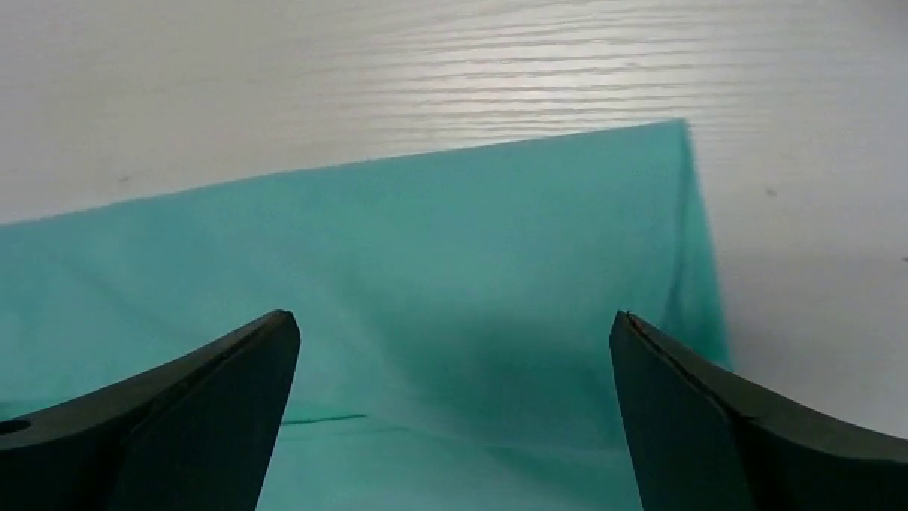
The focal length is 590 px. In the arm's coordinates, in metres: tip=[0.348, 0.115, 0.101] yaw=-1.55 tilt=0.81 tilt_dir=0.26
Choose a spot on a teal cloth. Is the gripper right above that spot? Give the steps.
Teal cloth: at (450, 472)
Going straight down, the gripper lands at: (517, 281)
Offset right in the picture ≈ -0.029 m
Offset up in the picture ≈ -0.085 m
Picture right, in the arm's axes = (cos(yaw), sin(yaw)) = (cos(-1.55), sin(-1.55)) = (0.021, -1.000)
Picture up, in the arm's axes = (-sin(yaw), cos(yaw)) = (1.000, 0.021)
Move = offset right × picture right + offset up × picture up = -0.029 × (0.021, -1.000) + (-0.085) × (1.000, 0.021) = (-0.086, 0.027) m
Target = tip + move = (0.348, 0.115) + (-0.086, 0.027) = (0.262, 0.142) m
Distance to move = √((-0.086)² + 0.027²) = 0.090 m
Lined up (within 0.02 m)? 0.090 ≥ 0.02, so no
